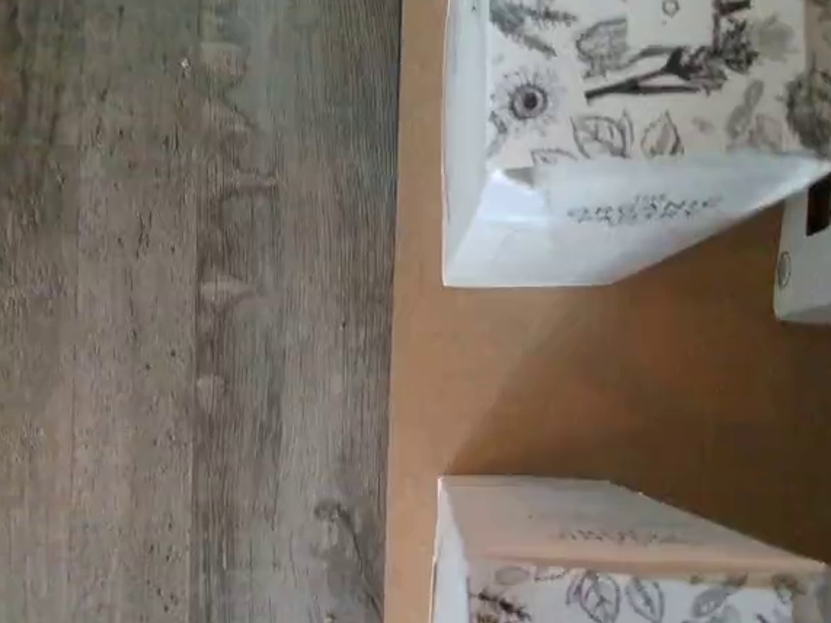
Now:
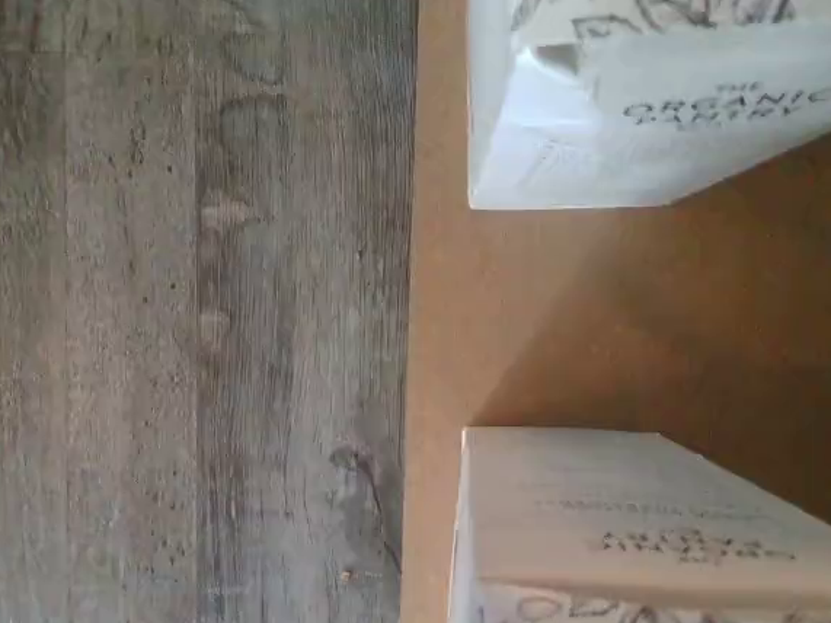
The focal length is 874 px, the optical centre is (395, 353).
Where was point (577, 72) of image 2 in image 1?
[533, 185]
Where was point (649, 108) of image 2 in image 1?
[586, 211]
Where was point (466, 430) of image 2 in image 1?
[441, 478]
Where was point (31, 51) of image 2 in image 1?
[49, 145]
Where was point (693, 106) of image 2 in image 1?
[618, 210]
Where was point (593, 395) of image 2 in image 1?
[551, 446]
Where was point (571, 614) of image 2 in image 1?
[535, 579]
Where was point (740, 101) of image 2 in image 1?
[652, 206]
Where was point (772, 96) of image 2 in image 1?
[675, 203]
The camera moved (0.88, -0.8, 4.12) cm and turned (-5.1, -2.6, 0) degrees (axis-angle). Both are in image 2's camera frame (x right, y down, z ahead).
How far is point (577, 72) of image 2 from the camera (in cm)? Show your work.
Match in image 1: (533, 185)
Lens distortion: small
Without the rotation = (533, 185) rotated by (5.1, 2.6, 0) degrees = (577, 101)
Disparity in y = 101 - 72 = 29 px
Pixels from centre = 101 - 353 = -252 px
Depth = (focal length × move down - pixels from centre × move ahead) / disparity = (874 × (-0.8) - (-252) × 4.12) / 29 = (-699.2 - (-1038.24)) / 29 = 339.04 / 29 = 11.7 cm
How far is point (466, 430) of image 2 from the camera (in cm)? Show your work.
Match in image 1: (441, 478)
Lens distortion: small
Without the rotation = (441, 478) rotated by (5.1, 2.6, 0) degrees = (480, 400)
Disparity in y = 400 - 430 = -30 px
Pixels from centre = 400 - 353 = 47 px
Depth = (focal length × move down - pixels from centre × move ahead) / disparity = (874 × (-0.8) - 47 × 4.12) / (-30) = (-699.2 - 193.64) / (-30) = -892.84 / (-30) = 29.8 cm
